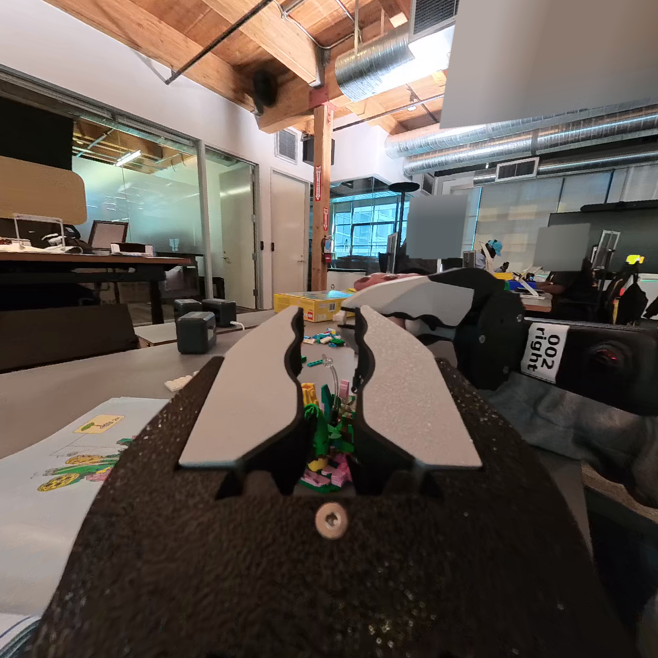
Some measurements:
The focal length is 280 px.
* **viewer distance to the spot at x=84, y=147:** 10 feet
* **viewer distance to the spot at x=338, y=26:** 10 feet
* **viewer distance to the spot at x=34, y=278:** 4 feet
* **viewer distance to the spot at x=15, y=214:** 4 feet
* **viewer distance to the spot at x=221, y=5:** 8 feet
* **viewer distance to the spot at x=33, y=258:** 4 feet
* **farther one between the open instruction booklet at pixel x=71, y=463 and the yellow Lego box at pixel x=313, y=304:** the yellow Lego box
